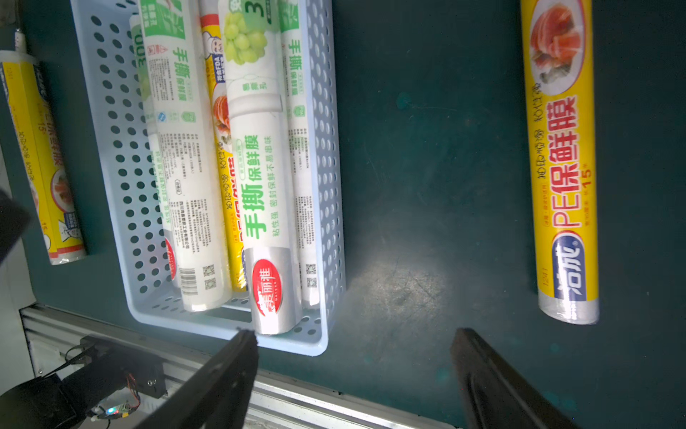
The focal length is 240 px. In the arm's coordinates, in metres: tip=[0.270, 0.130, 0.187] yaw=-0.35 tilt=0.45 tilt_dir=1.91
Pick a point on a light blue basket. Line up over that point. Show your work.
Light blue basket: pixel (101, 16)
Where the gripper would land: (402, 240)
Gap right in the image ≈ -0.310 m
Gap up in the image ≈ 0.216 m
Image right, in the arm's axes = (cos(yaw), sin(yaw)) = (cos(-0.35), sin(-0.35)) = (0.939, -0.343)
Image up, in the arm's axes = (-sin(yaw), cos(yaw)) = (0.343, 0.939)
Move = gap right * image right + gap up * image up = -0.310 * (0.939, -0.343) + 0.216 * (0.343, 0.939) = (-0.217, 0.309) m
Target = tip + move = (0.270, 0.130) + (-0.217, 0.309) = (0.053, 0.439) m
Length of the move = sqrt((-0.217)^2 + 0.309^2) = 0.378 m
Lined up before moving (within 0.02 m)? 0.378 >= 0.02, so no
